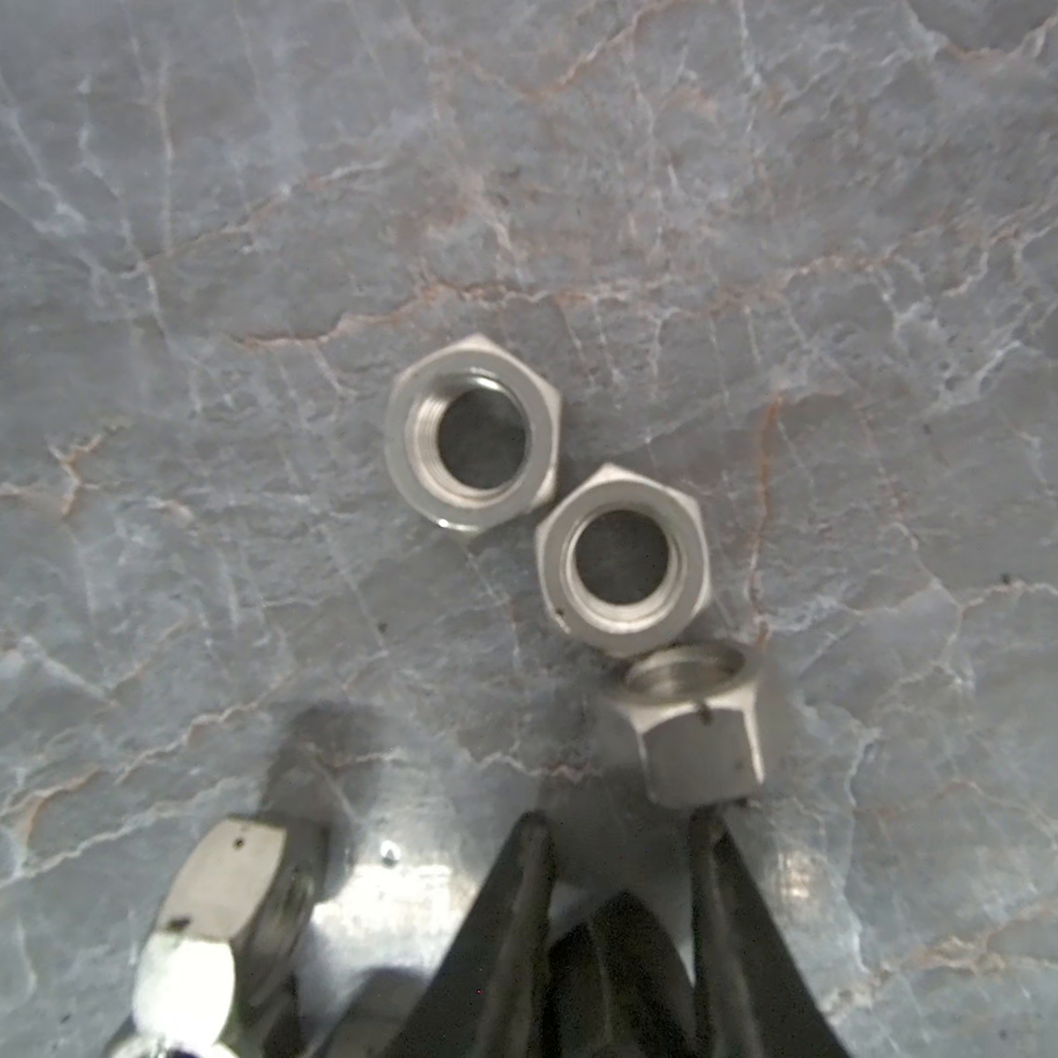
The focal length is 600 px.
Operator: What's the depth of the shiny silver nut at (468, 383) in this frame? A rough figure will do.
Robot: 0.08 m
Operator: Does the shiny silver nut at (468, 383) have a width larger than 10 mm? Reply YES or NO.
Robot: YES
